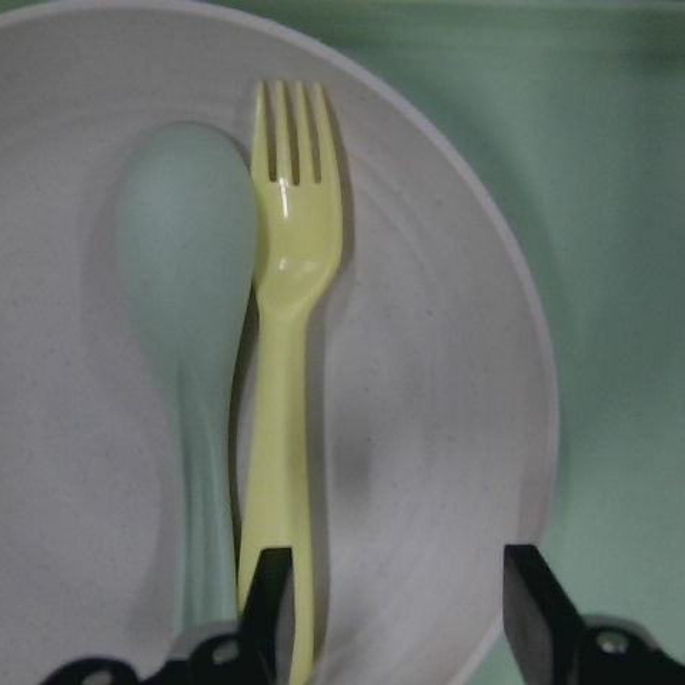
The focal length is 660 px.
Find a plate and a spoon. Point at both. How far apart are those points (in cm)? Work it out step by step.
Plate: at (33, 478), depth ≈ 18.7 cm
Spoon: at (184, 241), depth ≈ 16.7 cm
Gap across the image ≈ 8.0 cm
Depth gap = 18.7 - 16.7 = 2.0 cm
Straight-line distance = √(gap across the image² + depth gap²) = √(8.0² + 2.0²) = 8.2 cm
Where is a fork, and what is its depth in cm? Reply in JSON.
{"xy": [298, 193], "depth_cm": 17.1}
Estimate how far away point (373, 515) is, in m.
0.191
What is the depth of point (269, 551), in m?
0.154
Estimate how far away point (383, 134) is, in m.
0.160
